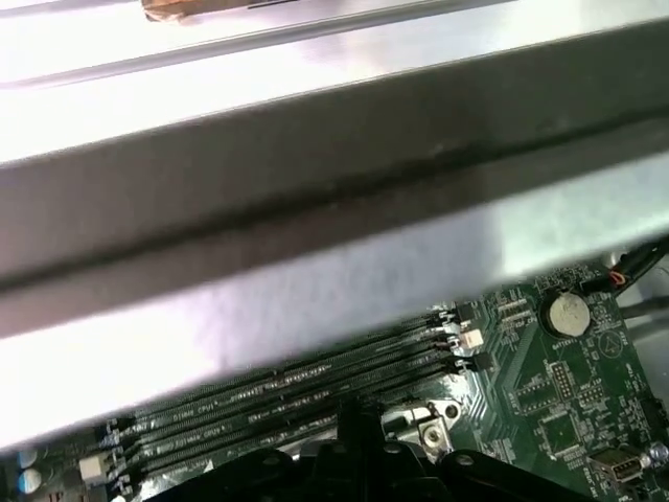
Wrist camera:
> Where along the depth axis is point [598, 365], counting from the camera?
Its depth is about 19.2 centimeters.
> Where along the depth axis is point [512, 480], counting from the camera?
Its depth is about 8.8 centimeters.
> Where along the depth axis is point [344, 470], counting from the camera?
Its depth is about 9.3 centimeters.
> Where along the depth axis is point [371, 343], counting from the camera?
Its depth is about 17.8 centimeters.
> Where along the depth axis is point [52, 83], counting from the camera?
Its depth is about 20.0 centimeters.
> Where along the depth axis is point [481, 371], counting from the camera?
Its depth is about 18.4 centimeters.
